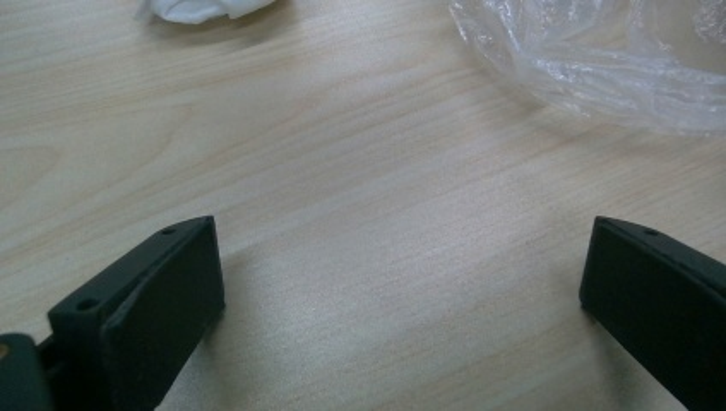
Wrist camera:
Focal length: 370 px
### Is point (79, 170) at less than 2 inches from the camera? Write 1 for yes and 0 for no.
0

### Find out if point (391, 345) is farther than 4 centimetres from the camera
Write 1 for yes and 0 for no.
1

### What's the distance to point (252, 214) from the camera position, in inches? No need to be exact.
4 inches

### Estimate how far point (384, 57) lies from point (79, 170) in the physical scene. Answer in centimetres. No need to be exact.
11 centimetres

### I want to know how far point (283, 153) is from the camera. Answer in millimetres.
116 millimetres

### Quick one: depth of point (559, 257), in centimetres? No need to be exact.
10 centimetres

